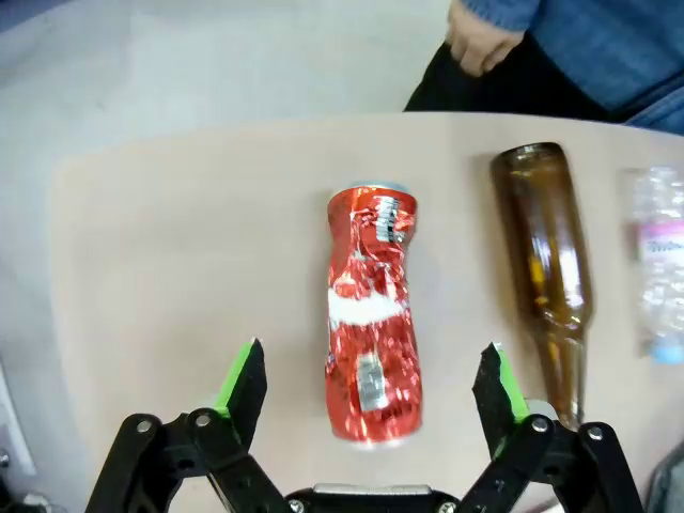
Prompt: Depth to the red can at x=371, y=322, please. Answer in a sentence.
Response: The red can at x=371, y=322 lies at roughly 192 mm from the camera.

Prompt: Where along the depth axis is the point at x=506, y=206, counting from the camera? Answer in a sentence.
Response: The camera sees the point at x=506, y=206 at a depth of 228 mm.

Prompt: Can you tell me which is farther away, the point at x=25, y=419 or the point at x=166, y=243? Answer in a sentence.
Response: Comparing the point at x=166, y=243 and the point at x=25, y=419, the more distant object is the point at x=25, y=419.

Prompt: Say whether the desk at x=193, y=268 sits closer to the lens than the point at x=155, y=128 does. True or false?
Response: true

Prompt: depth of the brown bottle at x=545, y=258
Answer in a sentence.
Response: Relative to the camera, the brown bottle at x=545, y=258 sits at a depth of 209 mm.

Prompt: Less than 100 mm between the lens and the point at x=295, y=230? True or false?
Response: false

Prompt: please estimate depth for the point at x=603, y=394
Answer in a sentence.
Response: The depth of the point at x=603, y=394 is 264 mm.

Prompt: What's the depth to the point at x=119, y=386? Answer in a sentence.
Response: The estimated depth of the point at x=119, y=386 from the camera is 211 mm.

